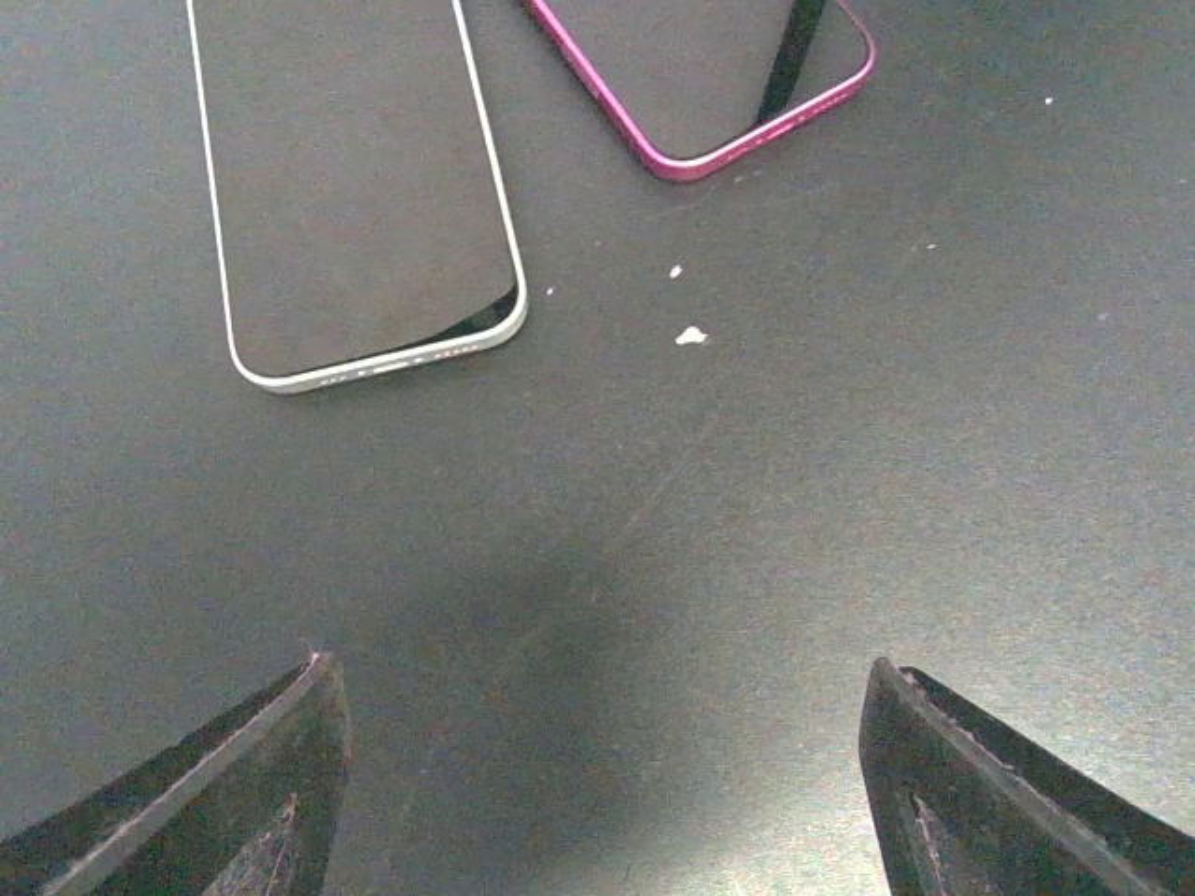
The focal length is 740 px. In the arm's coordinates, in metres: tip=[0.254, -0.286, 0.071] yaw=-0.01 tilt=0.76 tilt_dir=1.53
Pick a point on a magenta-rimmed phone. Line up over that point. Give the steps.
Magenta-rimmed phone: pixel (710, 75)
Spot straight below the gripper: (597, 700)
Offset right in the picture ≈ 0.028 m
Offset up in the picture ≈ 0.157 m
Picture right, in the arm's axes = (cos(yaw), sin(yaw)) = (cos(-0.01), sin(-0.01)) = (1.000, -0.010)
Picture up, in the arm's axes = (-sin(yaw), cos(yaw)) = (0.010, 1.000)
Move = offset right × picture right + offset up × picture up = 0.028 × (1.000, -0.010) + 0.157 × (0.010, 1.000) = (0.030, 0.157) m
New position = tip + move = (0.254, -0.286) + (0.030, 0.157) = (0.284, -0.129) m
Distance to move = √(0.030² + 0.157²) = 0.160 m
Already lined up (within 0.02 m)? 0.160 ≥ 0.02, so no
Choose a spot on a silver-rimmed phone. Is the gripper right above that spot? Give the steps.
Silver-rimmed phone: pixel (355, 187)
Spot straight below the gripper: (597, 700)
Offset right in the picture ≈ -0.064 m
Offset up in the picture ≈ 0.126 m
Picture right, in the arm's axes = (cos(yaw), sin(yaw)) = (cos(-0.01), sin(-0.01)) = (1.000, -0.010)
Picture up, in the arm's axes = (-sin(yaw), cos(yaw)) = (0.010, 1.000)
Move = offset right × picture right + offset up × picture up = -0.064 × (1.000, -0.010) + 0.126 × (0.010, 1.000) = (-0.063, 0.127) m
New position = tip + move = (0.254, -0.286) + (-0.063, 0.127) = (0.191, -0.159) m
Distance to move = √((-0.063)² + 0.127²) = 0.142 m
Lined up (within 0.02 m)? 0.142 ≥ 0.02, so no
